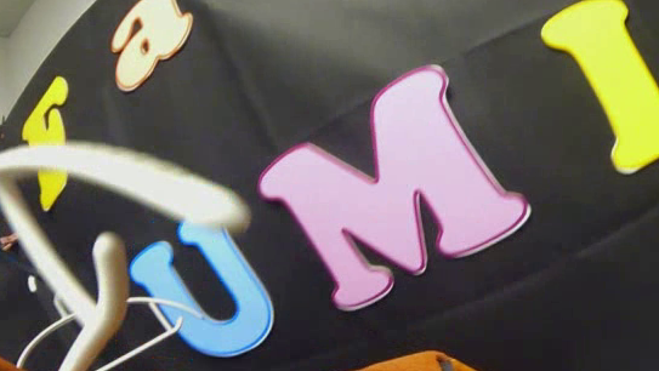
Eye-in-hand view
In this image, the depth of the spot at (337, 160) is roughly sixty-one centimetres.
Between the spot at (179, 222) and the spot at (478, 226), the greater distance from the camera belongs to the spot at (179, 222).
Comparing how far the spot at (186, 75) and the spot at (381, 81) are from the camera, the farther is the spot at (186, 75).
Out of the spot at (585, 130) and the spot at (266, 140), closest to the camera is the spot at (585, 130).
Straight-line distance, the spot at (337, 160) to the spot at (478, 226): twenty-five centimetres.
